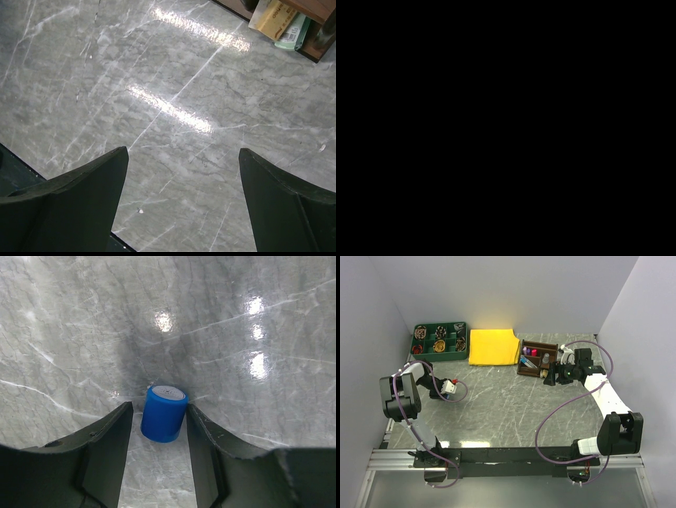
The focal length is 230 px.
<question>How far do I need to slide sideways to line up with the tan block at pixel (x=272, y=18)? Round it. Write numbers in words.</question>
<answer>Seven centimetres right.</answer>
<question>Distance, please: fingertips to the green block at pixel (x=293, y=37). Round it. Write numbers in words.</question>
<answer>Fifteen centimetres.</answer>
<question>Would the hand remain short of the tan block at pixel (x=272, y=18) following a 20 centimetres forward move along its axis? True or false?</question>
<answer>False.</answer>
